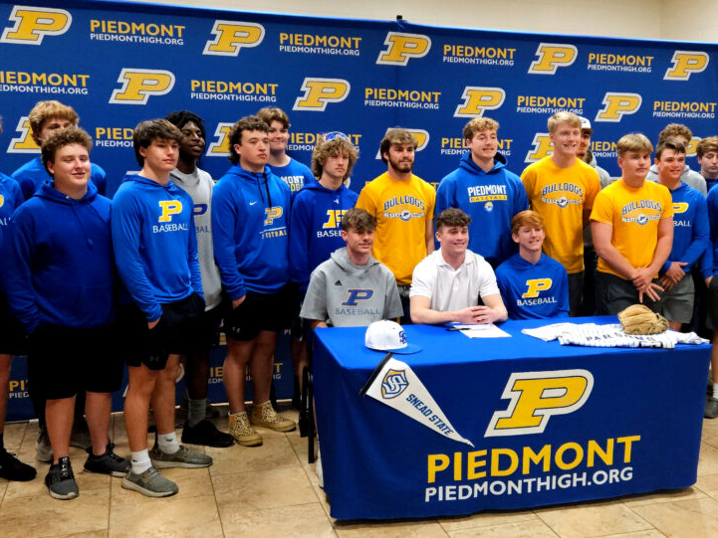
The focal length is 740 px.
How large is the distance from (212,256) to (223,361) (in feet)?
3.36

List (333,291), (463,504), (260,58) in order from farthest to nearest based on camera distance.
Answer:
(260,58)
(333,291)
(463,504)

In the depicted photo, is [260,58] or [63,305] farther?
[260,58]

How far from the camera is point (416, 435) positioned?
9.56 ft

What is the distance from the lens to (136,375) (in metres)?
3.36

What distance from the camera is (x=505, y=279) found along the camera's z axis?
3.73 meters

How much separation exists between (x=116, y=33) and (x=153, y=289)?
1657 millimetres

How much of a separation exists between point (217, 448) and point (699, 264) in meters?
2.93

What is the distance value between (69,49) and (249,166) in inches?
46.0

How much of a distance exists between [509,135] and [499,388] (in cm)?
230

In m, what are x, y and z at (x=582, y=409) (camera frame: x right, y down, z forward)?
(0.92, 0.58, 3.01)

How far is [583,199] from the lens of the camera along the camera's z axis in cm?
400

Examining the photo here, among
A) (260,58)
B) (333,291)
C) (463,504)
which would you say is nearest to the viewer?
(463,504)

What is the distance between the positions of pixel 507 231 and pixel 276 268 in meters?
1.24

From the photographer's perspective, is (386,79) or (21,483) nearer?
(21,483)

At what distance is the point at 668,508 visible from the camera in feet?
10.2

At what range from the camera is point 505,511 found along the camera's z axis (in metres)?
3.12

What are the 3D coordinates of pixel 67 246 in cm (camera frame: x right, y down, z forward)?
(-117, -9, 308)

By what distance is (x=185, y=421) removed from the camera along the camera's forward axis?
4.23m

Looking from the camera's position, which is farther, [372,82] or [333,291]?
[372,82]

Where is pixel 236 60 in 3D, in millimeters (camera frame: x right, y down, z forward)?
(-690, -1185, 4270)

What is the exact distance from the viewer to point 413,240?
391 centimetres

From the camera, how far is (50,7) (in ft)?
13.1
